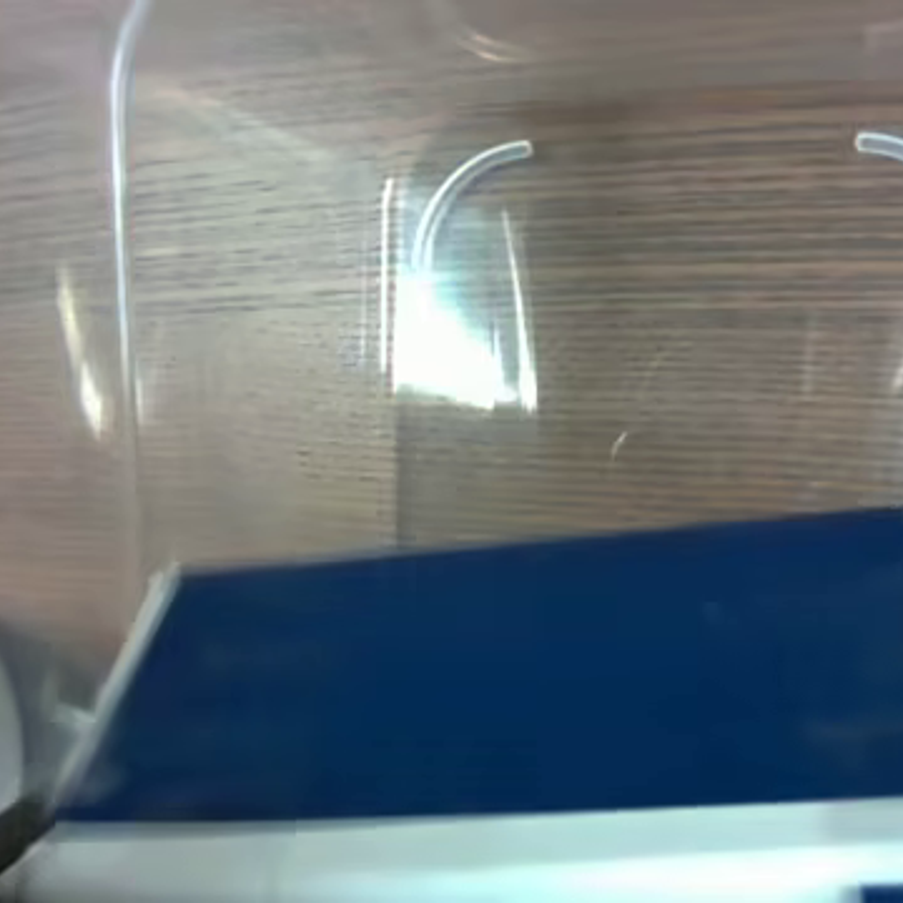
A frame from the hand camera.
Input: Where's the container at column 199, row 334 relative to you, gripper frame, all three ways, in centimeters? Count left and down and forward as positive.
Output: (7.1, -2.1, 9.6)
